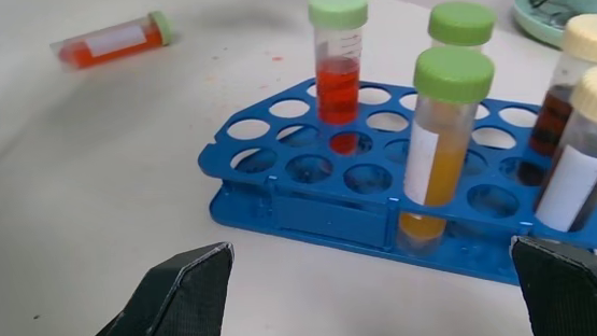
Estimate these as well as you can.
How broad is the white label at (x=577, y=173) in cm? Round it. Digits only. 2
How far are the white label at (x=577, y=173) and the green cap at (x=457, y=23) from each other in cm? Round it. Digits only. 10
